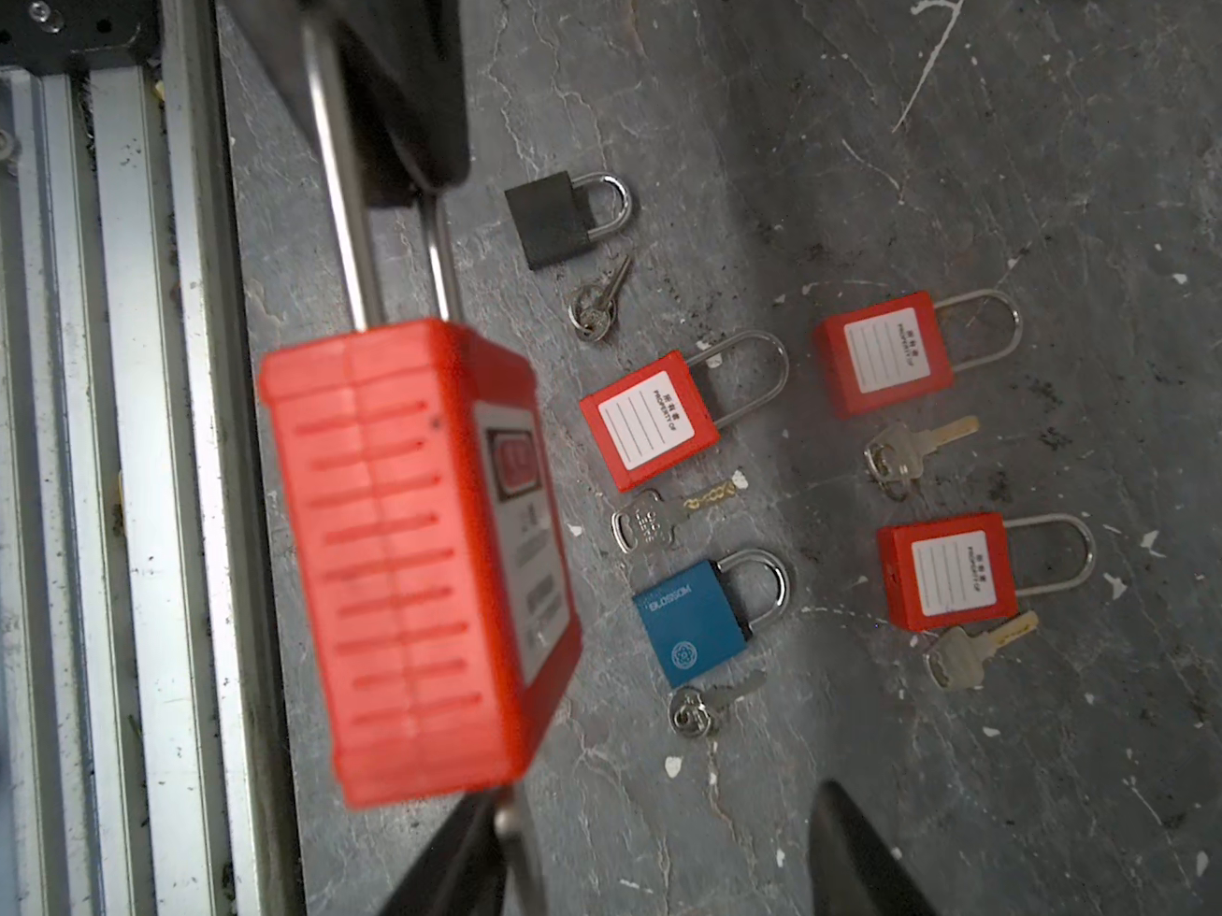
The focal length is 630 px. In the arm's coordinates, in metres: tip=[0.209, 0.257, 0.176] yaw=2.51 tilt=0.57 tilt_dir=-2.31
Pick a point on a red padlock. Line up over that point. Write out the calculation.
Red padlock: pixel (884, 352)
Where the gripper would land: (627, 620)
Offset right in the picture ≈ 0.103 m
Offset up in the picture ≈ 0.101 m
Picture right, in the arm's axes = (cos(yaw), sin(yaw)) = (cos(2.51), sin(2.51)) = (-0.807, 0.590)
Picture up, in the arm's axes = (-sin(yaw), cos(yaw)) = (-0.590, -0.807)
Move = offset right × picture right + offset up × picture up = 0.103 × (-0.807, 0.590) + 0.101 × (-0.590, -0.807) = (-0.143, -0.021) m
New position = tip + move = (0.209, 0.257) + (-0.143, -0.021) = (0.066, 0.236) m
Length of the move = √((-0.143)² + (-0.021)²) = 0.145 m
Lined up to begin with (within 0.02 m)? 0.145 ≥ 0.02, so no
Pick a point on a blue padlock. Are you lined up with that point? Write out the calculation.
Blue padlock: pixel (697, 633)
Where the gripper would land: (627, 620)
Offset right in the picture ≈ 0.027 m
Offset up in the picture ≈ -0.003 m
Picture right, in the arm's axes = (cos(yaw), sin(yaw)) = (cos(2.51), sin(2.51)) = (-0.807, 0.590)
Picture up, in the arm's axes = (-sin(yaw), cos(yaw)) = (-0.590, -0.807)
Move = offset right × picture right + offset up × picture up = 0.027 × (-0.807, 0.590) + (-0.003) × (-0.590, -0.807) = (-0.020, 0.018) m
New position = tip + move = (0.209, 0.257) + (-0.020, 0.018) = (0.189, 0.275) m
Length of the move = √((-0.020)² + 0.018²) = 0.027 m
Lined up (within 0.02 m)? 0.027 ≥ 0.02, so no
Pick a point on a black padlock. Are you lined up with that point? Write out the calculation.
Black padlock: pixel (553, 228)
Where the gripper would land: (627, 620)
Offset right in the picture ≈ -0.030 m
Offset up in the picture ≈ 0.151 m
Picture right, in the arm's axes = (cos(yaw), sin(yaw)) = (cos(2.51), sin(2.51)) = (-0.807, 0.590)
Picture up, in the arm's axes = (-sin(yaw), cos(yaw)) = (-0.590, -0.807)
Move = offset right × picture right + offset up × picture up = -0.030 × (-0.807, 0.590) + 0.151 × (-0.590, -0.807) = (-0.065, -0.140) m
New position = tip + move = (0.209, 0.257) + (-0.065, -0.140) = (0.144, 0.117) m
Length of the move = √((-0.065)² + (-0.140)²) = 0.154 m
Lined up (within 0.02 m)? 0.154 ≥ 0.02, so no
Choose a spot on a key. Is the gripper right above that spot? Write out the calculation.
Key: pixel (958, 656)
Where the gripper would land: (627, 620)
Offset right in the picture ≈ 0.138 m
Offset up in the picture ≈ -0.016 m
Picture right, in the arm's axes = (cos(yaw), sin(yaw)) = (cos(2.51), sin(2.51)) = (-0.807, 0.590)
Picture up, in the arm's axes = (-sin(yaw), cos(yaw)) = (-0.590, -0.807)
Move = offset right × picture right + offset up × picture up = 0.138 × (-0.807, 0.590) + (-0.016) × (-0.590, -0.807) = (-0.102, 0.094) m
New position = tip + move = (0.209, 0.257) + (-0.102, 0.094) = (0.107, 0.351) m
Length of the move = √((-0.102)² + 0.094²) = 0.139 m
Lined up (within 0.02 m)? 0.139 ≥ 0.02, so no
